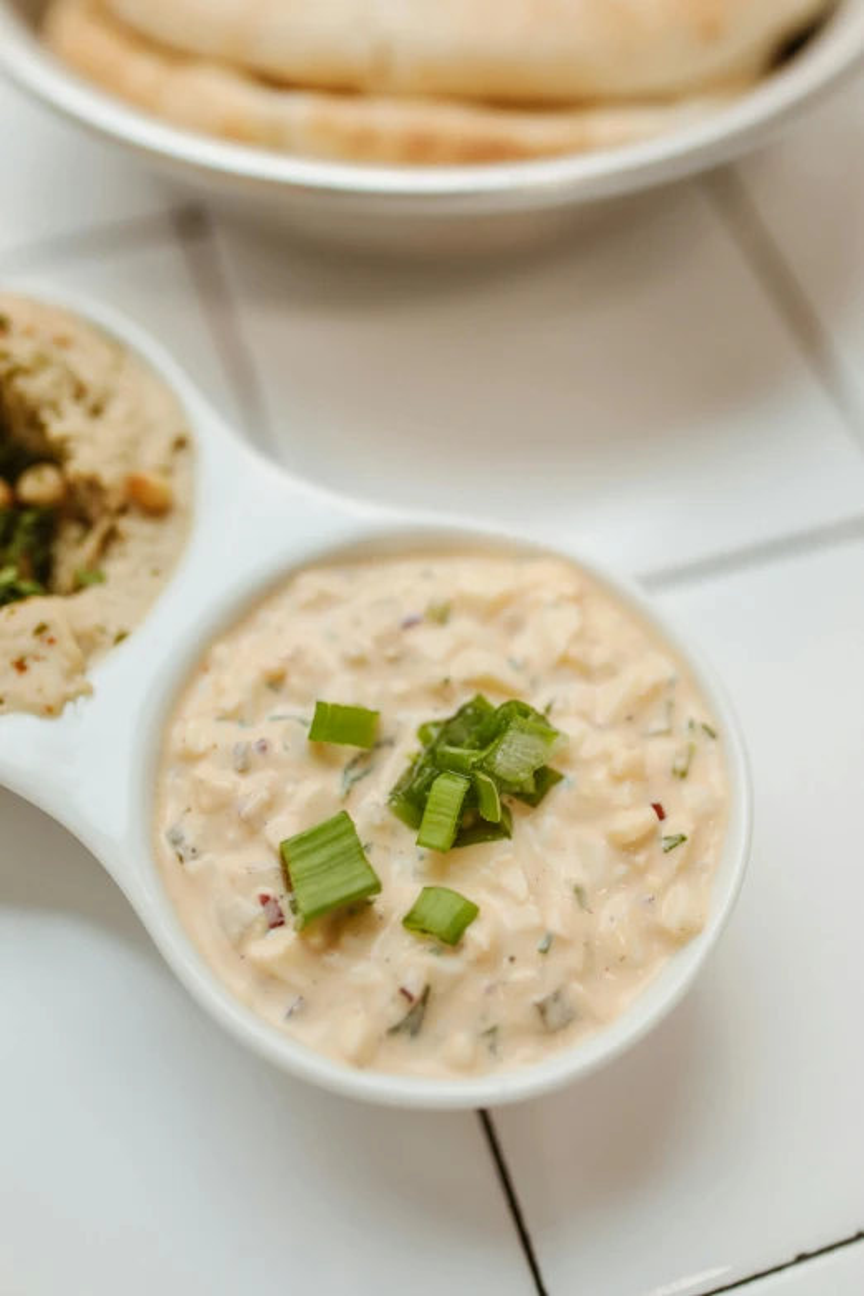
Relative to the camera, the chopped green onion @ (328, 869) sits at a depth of 8.9 in.
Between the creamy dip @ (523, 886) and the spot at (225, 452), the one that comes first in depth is the creamy dip @ (523, 886).
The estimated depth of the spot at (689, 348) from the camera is 12.6 in.
